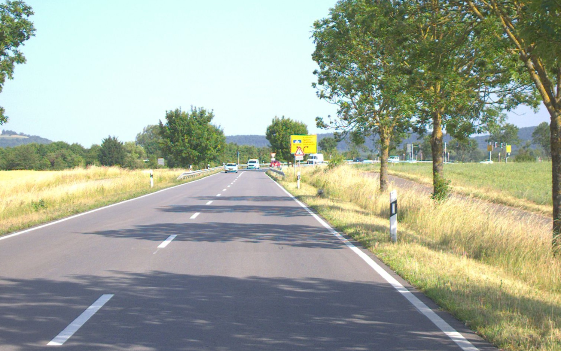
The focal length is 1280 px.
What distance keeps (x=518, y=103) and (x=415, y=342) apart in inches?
945

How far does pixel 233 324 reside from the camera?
1198 cm

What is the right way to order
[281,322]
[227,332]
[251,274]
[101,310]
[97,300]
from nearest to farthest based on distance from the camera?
[227,332] < [281,322] < [101,310] < [97,300] < [251,274]

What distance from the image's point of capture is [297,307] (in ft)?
43.9

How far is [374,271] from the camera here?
1778 centimetres

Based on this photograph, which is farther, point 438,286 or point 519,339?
point 438,286

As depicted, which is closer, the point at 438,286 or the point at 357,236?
the point at 438,286

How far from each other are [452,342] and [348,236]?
14.9 meters

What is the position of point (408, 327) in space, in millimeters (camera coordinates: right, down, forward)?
(1193, 1397, 11914)

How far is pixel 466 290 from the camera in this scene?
14640 millimetres

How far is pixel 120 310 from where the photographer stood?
13.1 metres

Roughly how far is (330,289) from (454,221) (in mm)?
15756

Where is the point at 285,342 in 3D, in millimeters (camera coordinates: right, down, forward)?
(41, 1398, 10832)

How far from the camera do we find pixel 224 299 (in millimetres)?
14102

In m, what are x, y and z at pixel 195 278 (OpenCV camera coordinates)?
(-1.10, 1.32, 16.62)

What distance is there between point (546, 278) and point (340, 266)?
10.1ft

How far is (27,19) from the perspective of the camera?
27243mm

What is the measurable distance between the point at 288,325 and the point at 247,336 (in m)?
0.86

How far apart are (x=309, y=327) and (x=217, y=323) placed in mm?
903

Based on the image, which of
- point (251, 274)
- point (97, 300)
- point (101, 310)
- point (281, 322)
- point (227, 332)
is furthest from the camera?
point (251, 274)

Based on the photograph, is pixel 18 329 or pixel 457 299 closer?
pixel 18 329

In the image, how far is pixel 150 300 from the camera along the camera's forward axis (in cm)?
1394

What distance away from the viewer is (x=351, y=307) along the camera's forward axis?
13.4 metres
